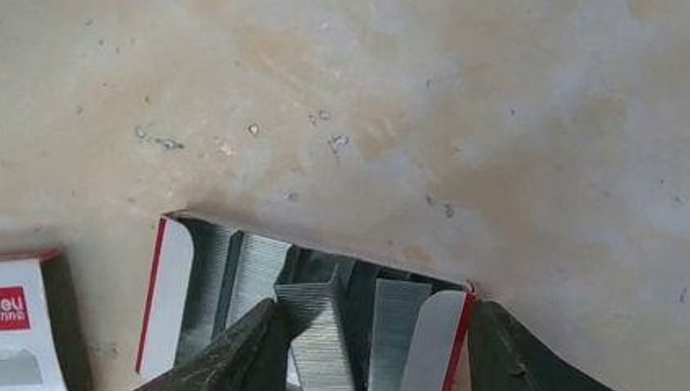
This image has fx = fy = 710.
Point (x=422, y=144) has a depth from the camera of 0.15 meters.
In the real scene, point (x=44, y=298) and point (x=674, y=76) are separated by 0.14 meters, point to point.
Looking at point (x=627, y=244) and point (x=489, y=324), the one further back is point (x=627, y=244).
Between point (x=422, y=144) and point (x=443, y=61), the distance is 0.02 meters.
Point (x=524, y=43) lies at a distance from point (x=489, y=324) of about 0.06 meters.
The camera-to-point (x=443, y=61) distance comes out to 0.15 meters.
